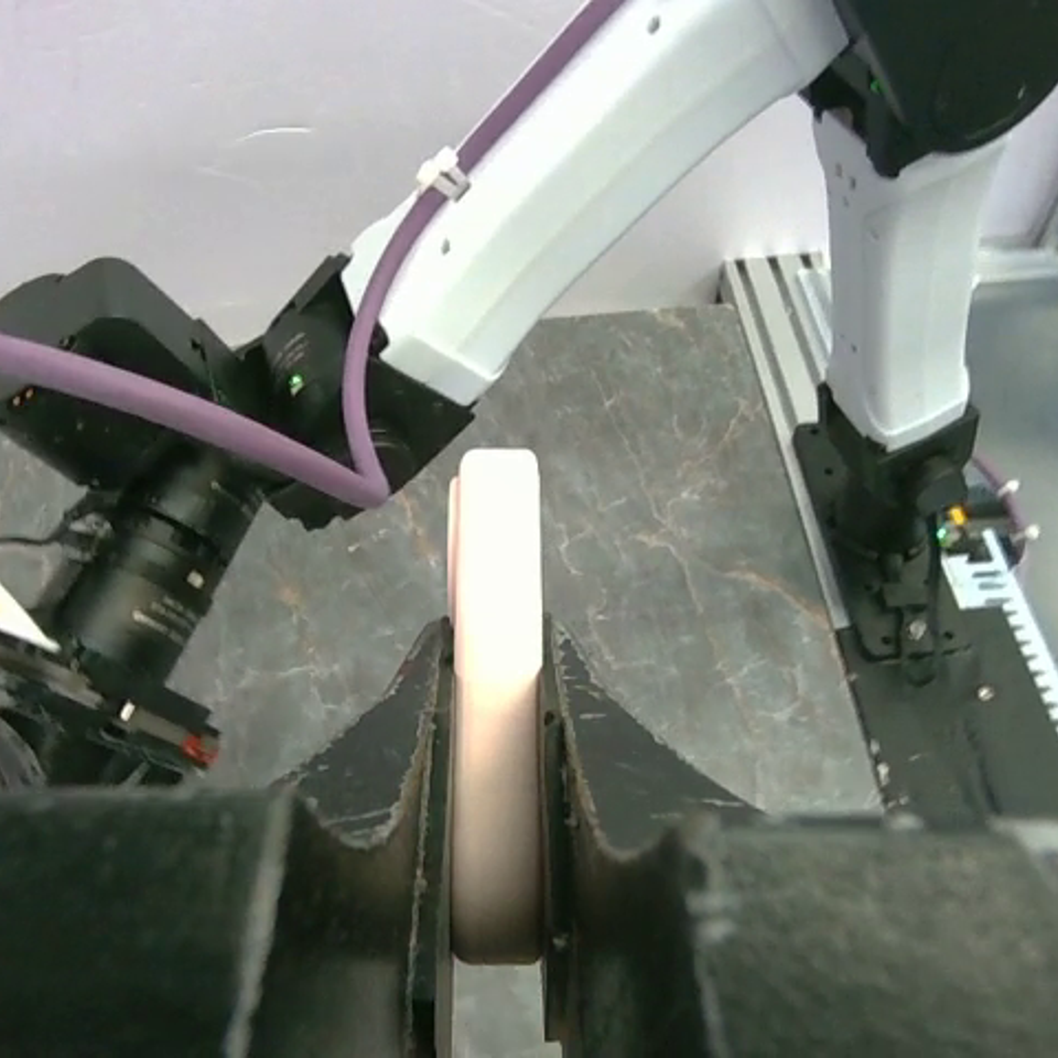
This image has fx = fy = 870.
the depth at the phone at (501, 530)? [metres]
0.123
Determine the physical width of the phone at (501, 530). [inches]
0.4
